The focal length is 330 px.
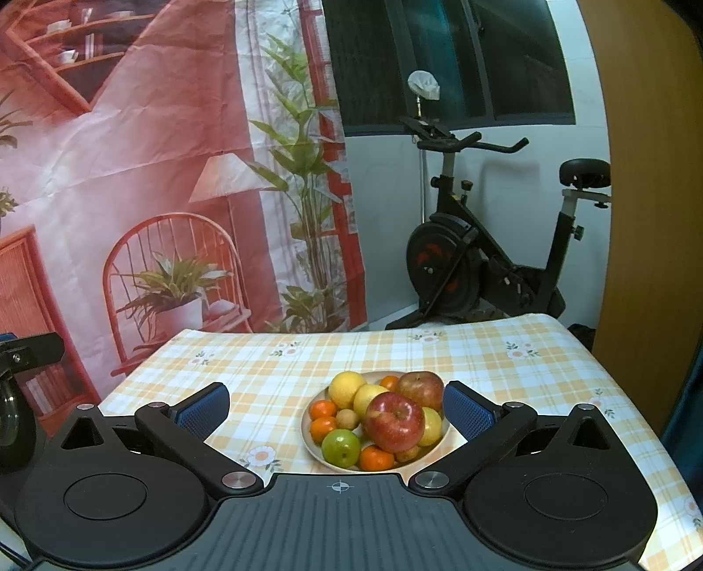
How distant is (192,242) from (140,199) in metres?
0.191

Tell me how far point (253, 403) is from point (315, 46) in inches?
45.65

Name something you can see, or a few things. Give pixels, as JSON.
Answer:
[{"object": "paler yellow fruit", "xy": [369, 399]}]

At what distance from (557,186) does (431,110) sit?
88.1cm

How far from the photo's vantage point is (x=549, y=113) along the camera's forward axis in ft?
3.389

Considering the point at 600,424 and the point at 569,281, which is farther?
the point at 569,281

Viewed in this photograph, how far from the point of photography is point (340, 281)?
120.3cm

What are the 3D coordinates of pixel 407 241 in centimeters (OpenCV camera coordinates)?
(39.1, -36.0, 175.4)

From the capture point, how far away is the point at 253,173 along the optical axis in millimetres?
887

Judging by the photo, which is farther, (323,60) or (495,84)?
(495,84)

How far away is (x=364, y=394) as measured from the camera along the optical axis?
38.8 centimetres

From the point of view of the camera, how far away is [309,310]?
1138 mm

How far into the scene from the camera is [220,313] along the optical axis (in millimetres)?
916

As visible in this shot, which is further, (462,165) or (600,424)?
(462,165)

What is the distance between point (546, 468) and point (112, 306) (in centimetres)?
88.3

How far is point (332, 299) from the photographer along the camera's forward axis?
119.8 cm

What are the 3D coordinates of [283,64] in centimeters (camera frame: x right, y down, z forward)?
(-17.5, -79.3, 84.8)

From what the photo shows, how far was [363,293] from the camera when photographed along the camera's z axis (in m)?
1.303
